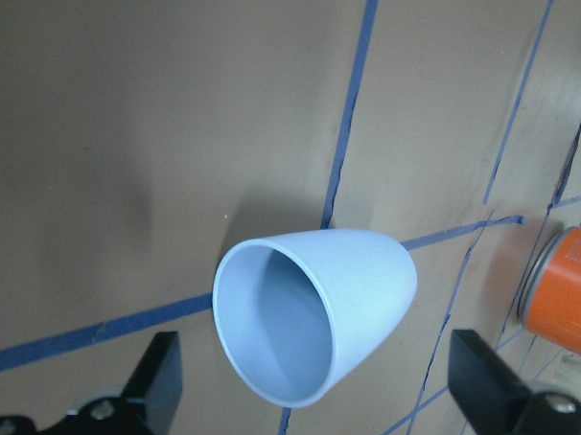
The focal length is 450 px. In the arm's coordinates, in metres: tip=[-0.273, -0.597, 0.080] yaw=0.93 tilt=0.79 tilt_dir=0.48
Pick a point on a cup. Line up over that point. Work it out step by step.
Cup: pixel (313, 320)
Going straight down, the gripper lands at: (184, 242)
Gap right in the image ≈ 0.067 m
Gap up in the image ≈ -0.075 m
Image right, in the arm's axes = (cos(yaw), sin(yaw)) = (cos(0.93), sin(0.93)) = (0.598, 0.802)
Image up, in the arm's axes = (-sin(yaw), cos(yaw)) = (-0.802, 0.598)
Move = gap right × image right + gap up × image up = 0.067 × (0.598, 0.802) + (-0.075) × (-0.802, 0.598) = (0.100, 0.009) m
Goal = tip + move = (-0.273, -0.597) + (0.100, 0.009) = (-0.173, -0.588) m
Distance to move = √(0.100² + 0.009²) = 0.100 m
Lined up before moving (within 0.02 m)? 0.100 ≥ 0.02, so no
